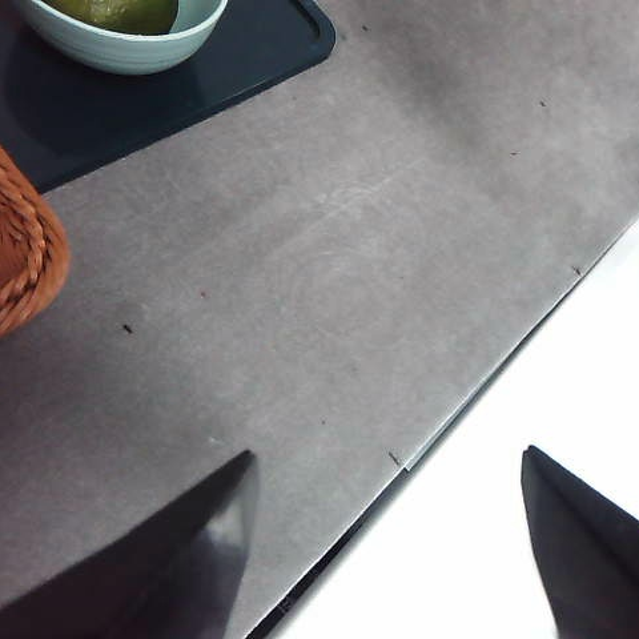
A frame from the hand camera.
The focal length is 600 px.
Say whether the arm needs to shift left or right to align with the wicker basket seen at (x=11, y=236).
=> Left
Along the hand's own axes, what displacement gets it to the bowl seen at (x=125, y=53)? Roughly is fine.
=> Left 14 cm, up 9 cm, forward 25 cm
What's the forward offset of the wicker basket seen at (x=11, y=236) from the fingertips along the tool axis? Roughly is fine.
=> 14 cm
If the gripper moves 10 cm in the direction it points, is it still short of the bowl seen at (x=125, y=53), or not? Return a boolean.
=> True
